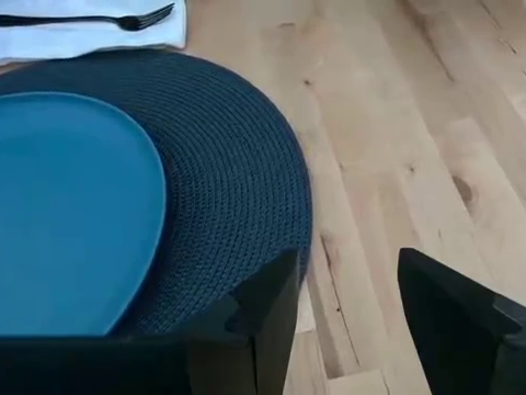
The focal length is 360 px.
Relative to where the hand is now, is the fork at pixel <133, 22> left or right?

Left

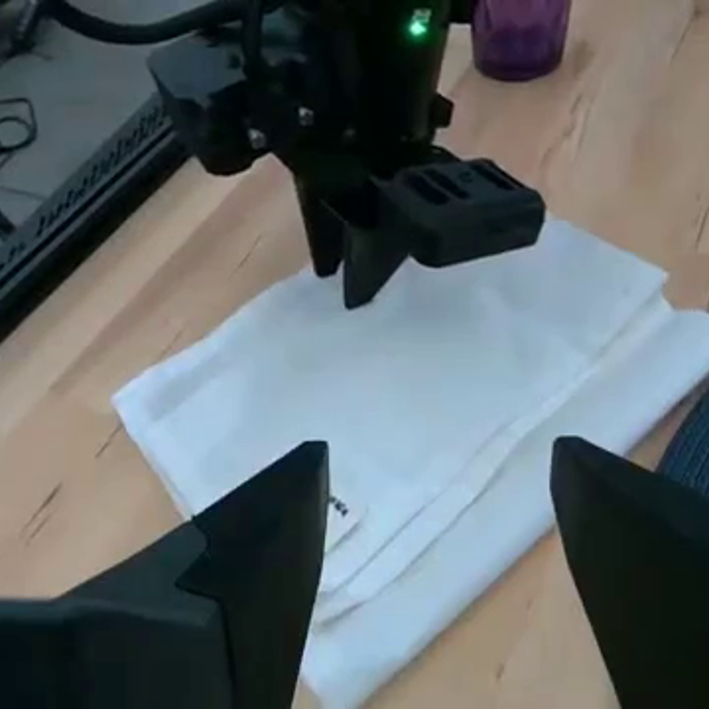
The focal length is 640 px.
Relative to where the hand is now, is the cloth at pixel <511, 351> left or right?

Right

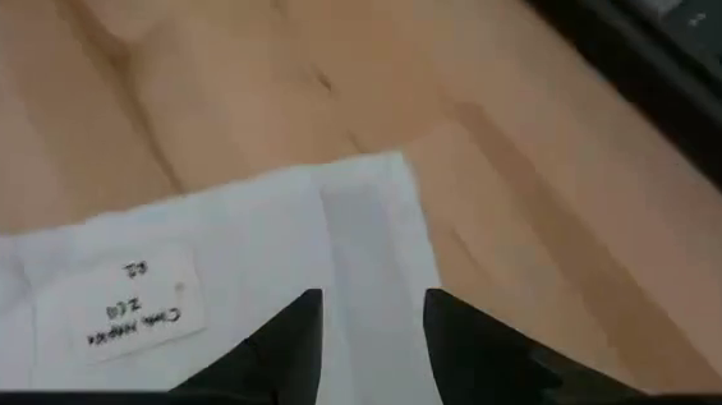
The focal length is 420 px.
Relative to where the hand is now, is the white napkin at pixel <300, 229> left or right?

Left

